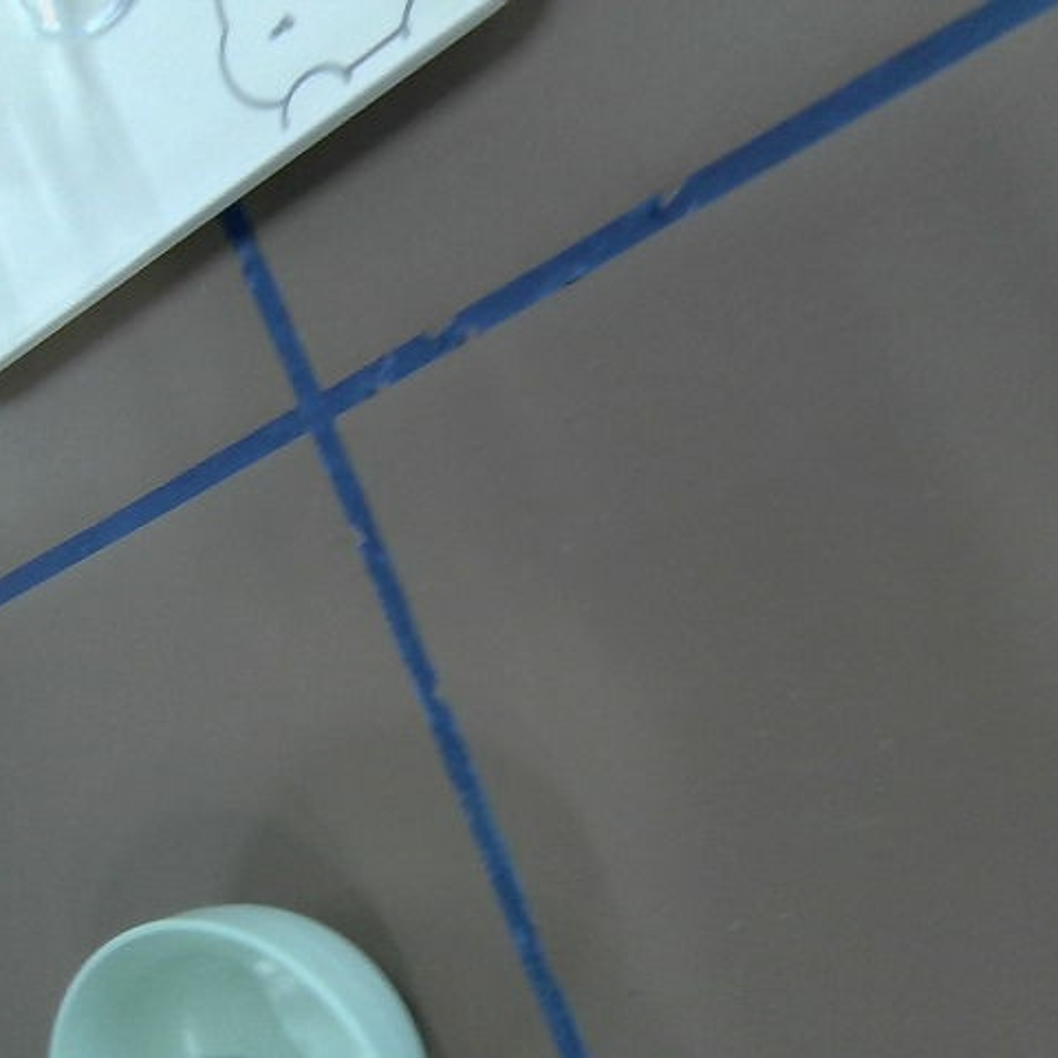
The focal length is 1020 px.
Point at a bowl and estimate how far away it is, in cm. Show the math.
Location: (236, 995)
Opposite edges: (73, 980), (389, 980)
Size in pixels = 389 - 73 = 316 px
Real size ≈ 10.7 cm
Distance from the camera = focal length * real size / size in pixels = 1020 * 10.7 / 316 = 34.5 cm
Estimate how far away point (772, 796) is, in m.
0.299
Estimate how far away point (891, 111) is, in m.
0.274
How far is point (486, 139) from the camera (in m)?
0.318
